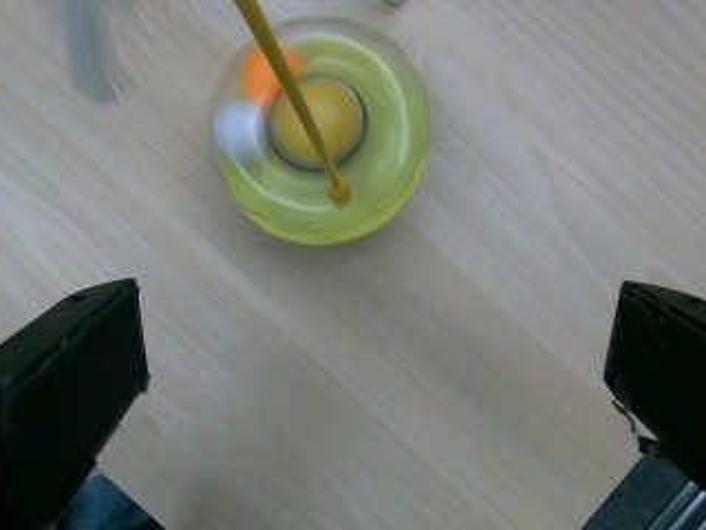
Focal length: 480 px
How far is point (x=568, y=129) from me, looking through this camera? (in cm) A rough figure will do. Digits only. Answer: 24
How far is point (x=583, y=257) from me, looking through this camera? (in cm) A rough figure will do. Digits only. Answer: 24
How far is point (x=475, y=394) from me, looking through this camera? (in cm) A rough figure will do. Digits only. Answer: 24
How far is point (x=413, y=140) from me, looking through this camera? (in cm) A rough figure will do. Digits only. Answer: 18
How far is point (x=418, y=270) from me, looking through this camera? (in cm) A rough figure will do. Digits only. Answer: 24
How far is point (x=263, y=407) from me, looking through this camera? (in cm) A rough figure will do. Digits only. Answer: 23
